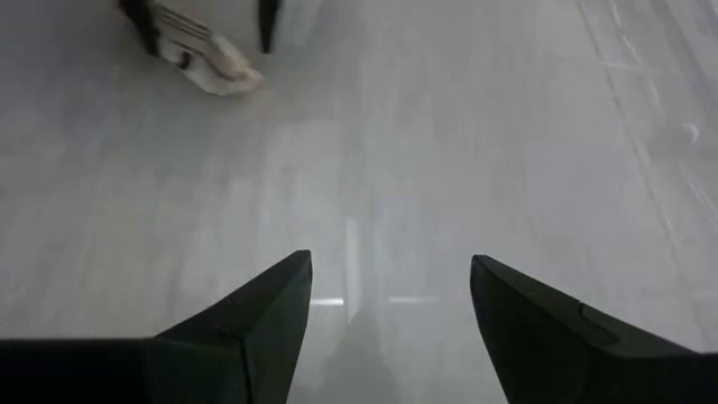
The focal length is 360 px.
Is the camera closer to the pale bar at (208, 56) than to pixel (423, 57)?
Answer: Yes
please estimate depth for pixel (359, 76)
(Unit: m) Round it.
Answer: 0.21 meters
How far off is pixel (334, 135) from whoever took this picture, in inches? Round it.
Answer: 8 inches
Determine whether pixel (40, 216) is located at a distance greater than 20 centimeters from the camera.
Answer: No
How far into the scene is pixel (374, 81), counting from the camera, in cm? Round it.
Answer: 21 centimeters
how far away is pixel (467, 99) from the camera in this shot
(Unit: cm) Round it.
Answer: 23 centimeters
